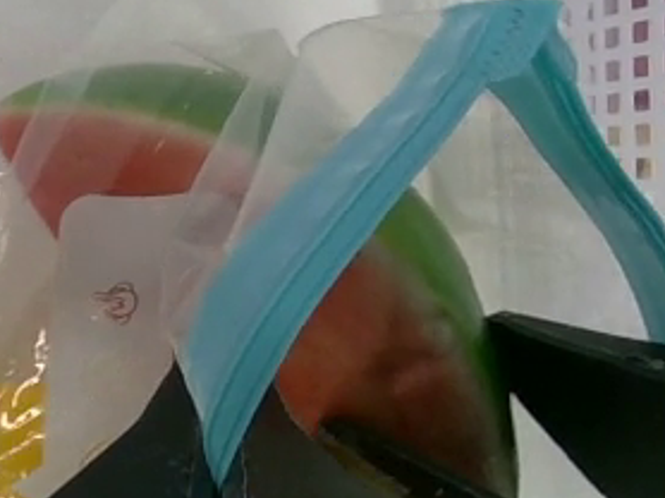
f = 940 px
- Find the distance between point (604, 420) and the camera. Answer in a sentence.
- That's 16.7cm.
- Depth ordering question: point (587, 345) in front of point (312, 266) relative to the camera?
- Nope.
- Camera distance of point (548, 374)? Tell me briefly.
- Close to 17.5cm.
- Give me the range from the camera to point (360, 386). Tell me briefly.
- Somewhere near 16.5cm.
- how far away is point (548, 374) from point (360, 386)
Tell me briefly.
- About 3.6cm apart.
- Using depth, how far is point (312, 266) from point (587, 345)? Answer in a sentence.
- I'd say 7.6cm.
